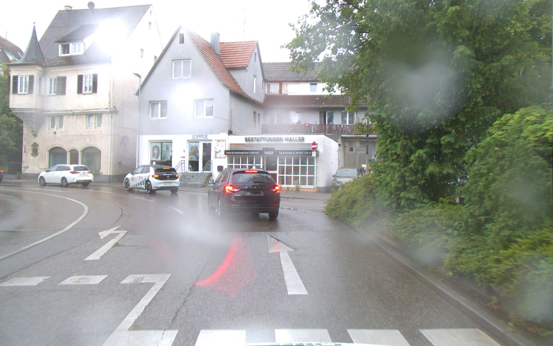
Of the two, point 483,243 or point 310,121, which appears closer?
point 483,243

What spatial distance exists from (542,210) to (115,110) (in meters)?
36.4

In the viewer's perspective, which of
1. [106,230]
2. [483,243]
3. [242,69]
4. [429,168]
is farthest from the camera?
[242,69]

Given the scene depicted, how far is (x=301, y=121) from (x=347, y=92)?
874 inches

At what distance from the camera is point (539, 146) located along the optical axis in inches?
205

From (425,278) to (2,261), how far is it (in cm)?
682

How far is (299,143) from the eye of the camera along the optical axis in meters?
32.4

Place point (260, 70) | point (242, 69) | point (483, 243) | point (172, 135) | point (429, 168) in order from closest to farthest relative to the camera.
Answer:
point (483, 243)
point (429, 168)
point (172, 135)
point (242, 69)
point (260, 70)

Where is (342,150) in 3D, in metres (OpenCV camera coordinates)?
(5.57, -1.65, 41.76)

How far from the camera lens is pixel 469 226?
659cm

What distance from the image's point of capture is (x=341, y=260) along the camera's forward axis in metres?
7.82

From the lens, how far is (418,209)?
7904mm

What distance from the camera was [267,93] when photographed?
43.9m

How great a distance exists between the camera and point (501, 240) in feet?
17.4

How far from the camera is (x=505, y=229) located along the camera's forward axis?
5.05m

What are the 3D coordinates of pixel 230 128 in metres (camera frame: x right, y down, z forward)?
(-3.71, -2.91, 34.11)

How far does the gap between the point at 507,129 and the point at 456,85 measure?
1.83 metres

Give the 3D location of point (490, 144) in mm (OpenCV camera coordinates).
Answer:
(2621, -307, 5835)

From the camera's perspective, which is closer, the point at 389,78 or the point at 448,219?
the point at 448,219

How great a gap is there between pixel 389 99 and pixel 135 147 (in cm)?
3541

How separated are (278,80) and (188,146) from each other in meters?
12.5

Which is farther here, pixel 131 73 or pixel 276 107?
pixel 276 107

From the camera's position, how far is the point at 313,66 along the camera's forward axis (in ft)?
54.5
